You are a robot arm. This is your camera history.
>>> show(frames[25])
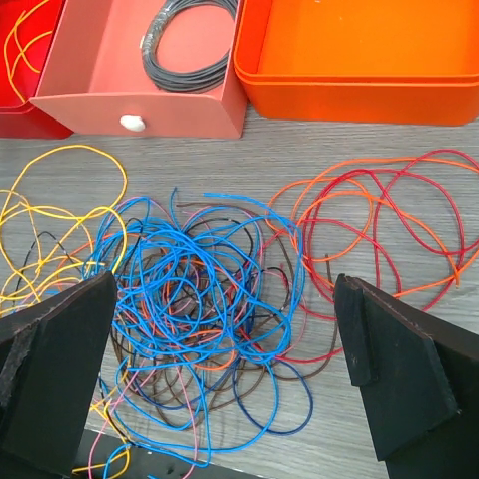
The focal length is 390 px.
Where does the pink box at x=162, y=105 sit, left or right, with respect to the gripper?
left
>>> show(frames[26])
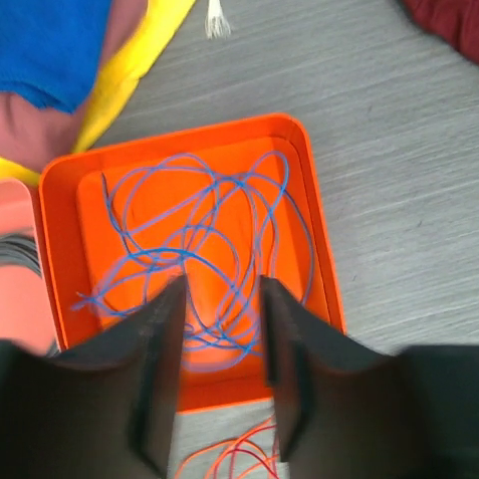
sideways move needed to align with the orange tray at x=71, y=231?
left 0.12 metres
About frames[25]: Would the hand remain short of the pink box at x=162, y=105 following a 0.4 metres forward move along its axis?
no
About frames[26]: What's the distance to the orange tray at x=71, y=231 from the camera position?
0.30 metres
